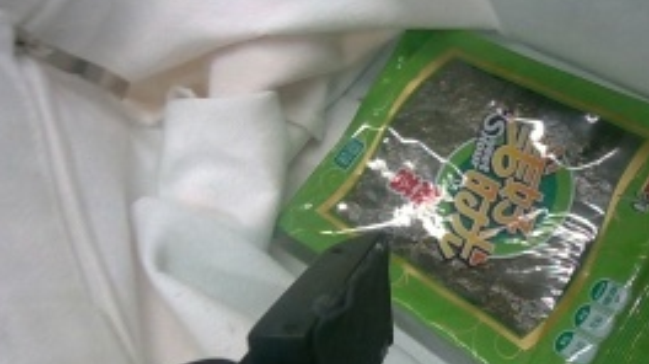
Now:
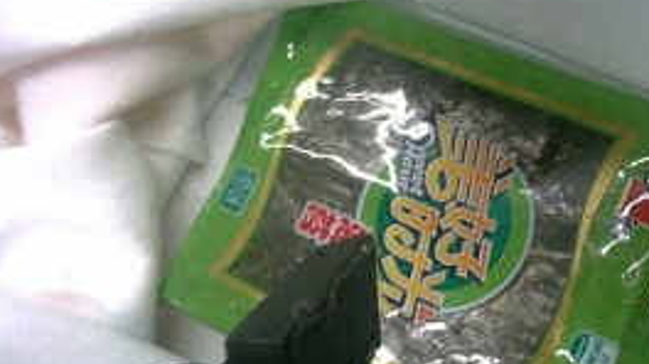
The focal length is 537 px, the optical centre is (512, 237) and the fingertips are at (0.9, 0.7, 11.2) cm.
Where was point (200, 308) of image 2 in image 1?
[303, 234]
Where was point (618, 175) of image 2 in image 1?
[644, 166]
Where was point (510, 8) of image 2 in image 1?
[571, 40]
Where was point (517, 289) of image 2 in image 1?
[554, 244]
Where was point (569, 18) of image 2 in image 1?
[614, 48]
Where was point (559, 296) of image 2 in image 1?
[587, 250]
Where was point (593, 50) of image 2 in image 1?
[633, 74]
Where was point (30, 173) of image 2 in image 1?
[210, 117]
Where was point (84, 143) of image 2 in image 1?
[250, 102]
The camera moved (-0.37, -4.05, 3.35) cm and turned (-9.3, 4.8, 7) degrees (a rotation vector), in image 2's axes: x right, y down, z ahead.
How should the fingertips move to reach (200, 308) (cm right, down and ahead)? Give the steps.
Same point in image 1: (303, 234)
Lens distortion: small
Corrected for the turn = (303, 234) rotated by (9.3, -4.8, -7) degrees = (243, 174)
Disparity in y = 174 - 308 = -134 px
Pixels from centre = 174 - 237 = -63 px
Depth = (focal length × move down - pixels from centre × move ahead) / disparity = (537 × (-4.05) - (-63) × 3.35) / (-134) = (-2174.85 - (-211.05)) / (-134) = -1963.8 / (-134) = 14.7 cm
Right of the camera = (x - centre x) × depth / focal length = (200 - 512) × 14.7 / 537 = -8.5 cm
Down from the camera = (y - centre y) × depth / focal length = (308 - 237) × 14.7 / 537 = 1.9 cm
Offset = (right, down, depth) - fingertips = (-8.5, 1.9, 14.7) - (0.9, 0.7, 11.2) = (-9.4, 1.2, 3.5) cm
Would the fingertips close on that exact spot? no
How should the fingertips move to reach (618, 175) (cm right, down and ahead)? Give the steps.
Same point in image 1: (644, 166)
Lens distortion: small
Corrected for the turn = (644, 166) rotated by (9.3, -4.8, -7) degrees = (586, 63)
Disparity in y = 63 - 175 = -112 px
Pixels from centre = 63 - 237 = -174 px
Depth = (focal length × move down - pixels from centre × move ahead) / disparity = (537 × (-4.05) - (-174) × 3.35) / (-112) = (-2174.85 - (-582.9)) / (-112) = -1591.95 / (-112) = 14.2 cm
Right of the camera = (x - centre x) × depth / focal length = (618 - 512) × 14.2 / 537 = 2.8 cm
Down from the camera = (y - centre y) × depth / focal length = (175 - 237) × 14.2 / 537 = -1.6 cm
Offset = (right, down, depth) - fingertips = (2.8, -1.6, 14.2) - (0.9, 0.7, 11.2) = (1.9, -2.3, 3.0) cm
Would the fingertips close on that exact spot? no
